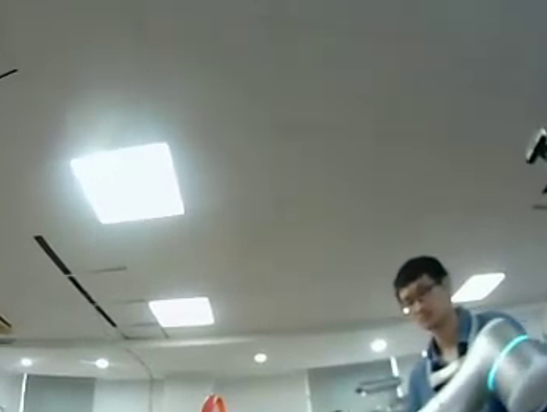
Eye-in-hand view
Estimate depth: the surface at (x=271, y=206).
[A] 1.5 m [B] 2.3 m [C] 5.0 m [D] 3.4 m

B

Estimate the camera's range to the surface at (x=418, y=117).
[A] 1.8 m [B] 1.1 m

A

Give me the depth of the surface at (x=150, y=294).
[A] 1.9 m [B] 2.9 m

B

